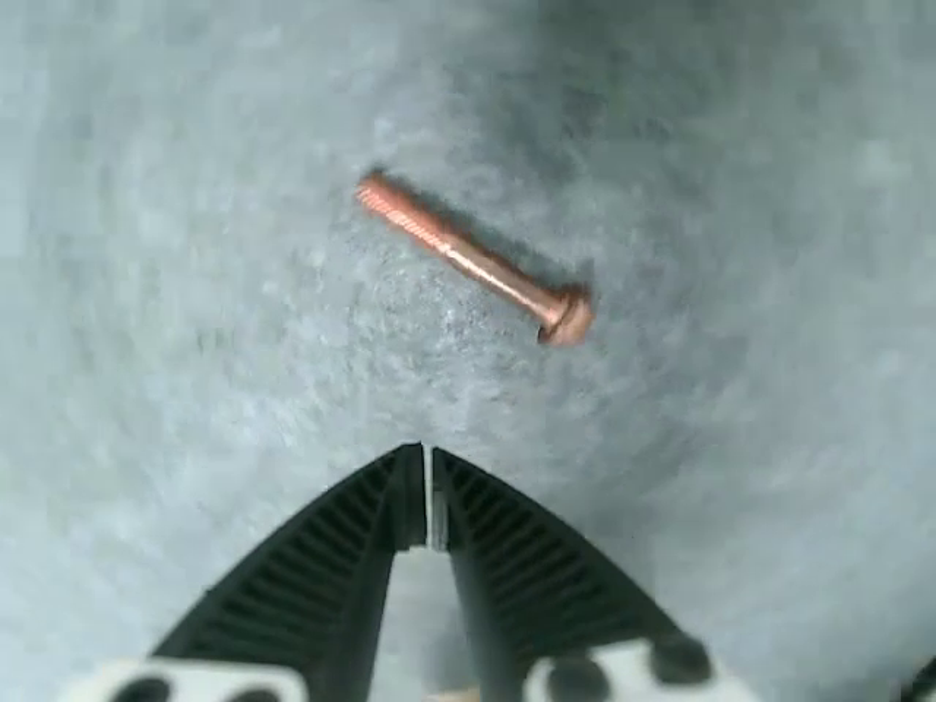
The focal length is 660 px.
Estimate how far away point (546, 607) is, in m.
0.09
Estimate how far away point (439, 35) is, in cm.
17.0
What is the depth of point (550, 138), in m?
0.18
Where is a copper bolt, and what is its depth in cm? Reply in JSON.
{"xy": [477, 263], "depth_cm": 19.1}
